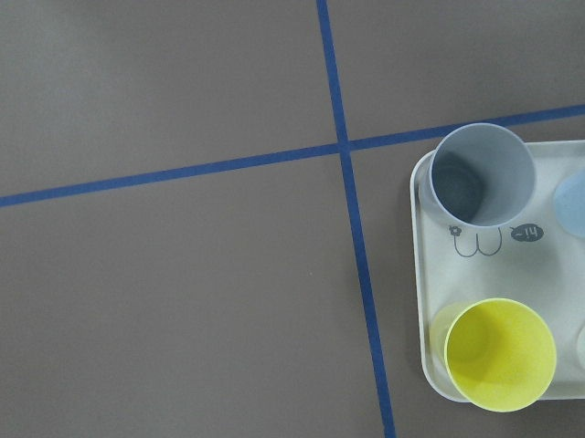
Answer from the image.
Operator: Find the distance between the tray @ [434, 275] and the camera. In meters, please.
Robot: That's 0.388 m.
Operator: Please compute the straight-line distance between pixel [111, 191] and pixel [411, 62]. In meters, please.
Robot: About 0.321 m.
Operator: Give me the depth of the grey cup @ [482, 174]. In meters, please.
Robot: It's 0.370 m away.
